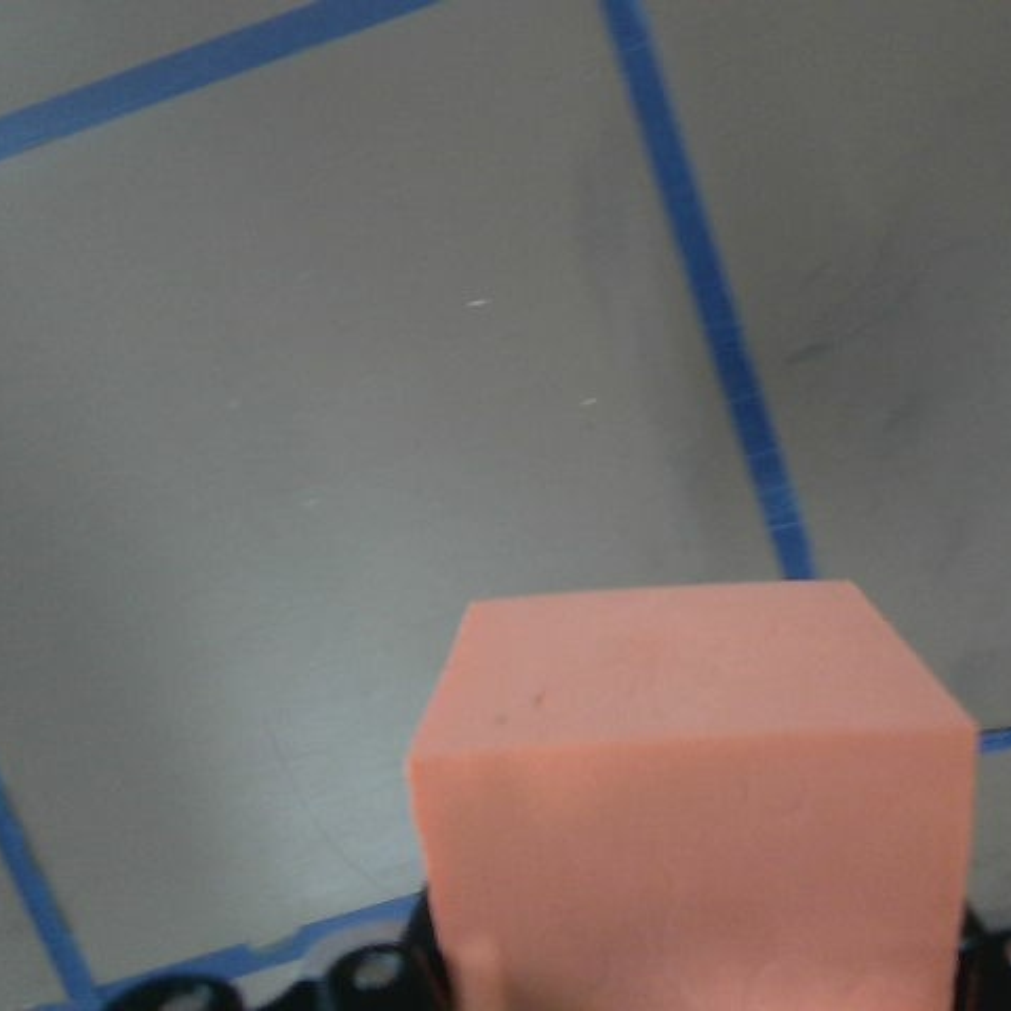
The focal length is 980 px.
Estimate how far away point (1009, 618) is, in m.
0.274
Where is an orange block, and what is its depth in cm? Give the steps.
Location: (691, 795)
Edge pixels: (413, 796), (972, 796)
Span in the image = 972 - 413 = 559 px
True span ≈ 6.0 cm
Distance from the camera = focal length * true span / span in the image = 980 * 6.0 / 559 = 10.5 cm
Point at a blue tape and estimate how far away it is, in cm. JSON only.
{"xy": [715, 310], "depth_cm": 26.0}
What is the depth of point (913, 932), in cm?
10.9
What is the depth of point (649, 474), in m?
0.268
